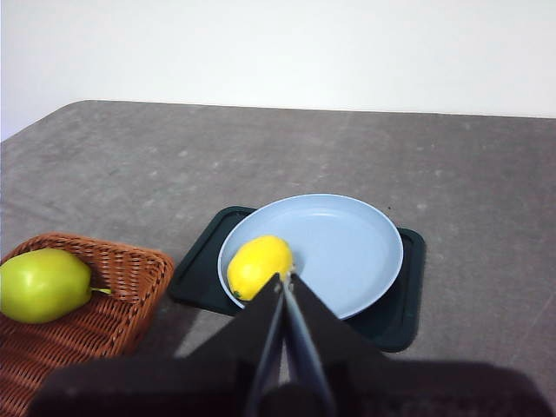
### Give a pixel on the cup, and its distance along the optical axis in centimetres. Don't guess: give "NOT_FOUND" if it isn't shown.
NOT_FOUND

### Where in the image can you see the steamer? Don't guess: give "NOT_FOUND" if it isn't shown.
NOT_FOUND

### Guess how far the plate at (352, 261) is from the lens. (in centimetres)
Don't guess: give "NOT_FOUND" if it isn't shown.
42.9 cm

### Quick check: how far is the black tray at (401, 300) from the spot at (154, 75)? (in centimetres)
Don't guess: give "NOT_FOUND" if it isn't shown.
73.5 cm

